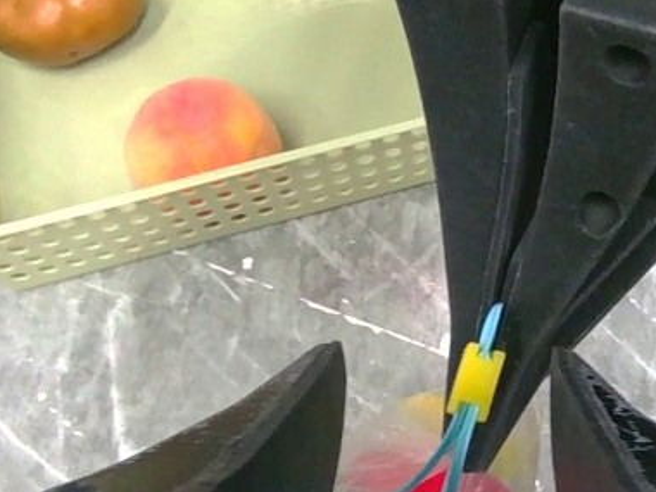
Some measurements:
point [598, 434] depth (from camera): 92 millimeters.
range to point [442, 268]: 429 millimeters.
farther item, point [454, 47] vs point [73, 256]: Point [73, 256].
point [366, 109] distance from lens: 473 millimeters.
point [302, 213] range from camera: 445 millimeters.
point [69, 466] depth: 414 millimeters.
